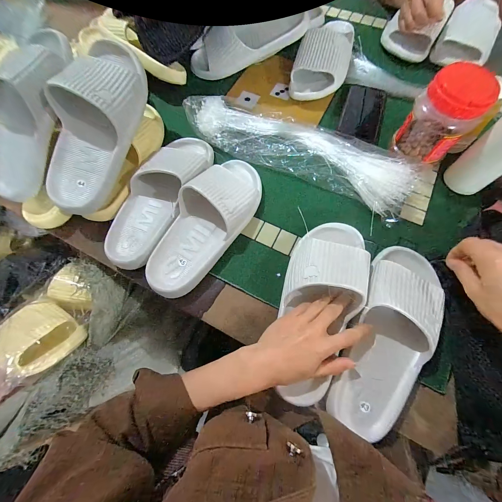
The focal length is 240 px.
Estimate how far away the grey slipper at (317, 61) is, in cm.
50.9
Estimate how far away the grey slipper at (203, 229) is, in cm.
38.1
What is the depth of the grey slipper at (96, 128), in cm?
37.1
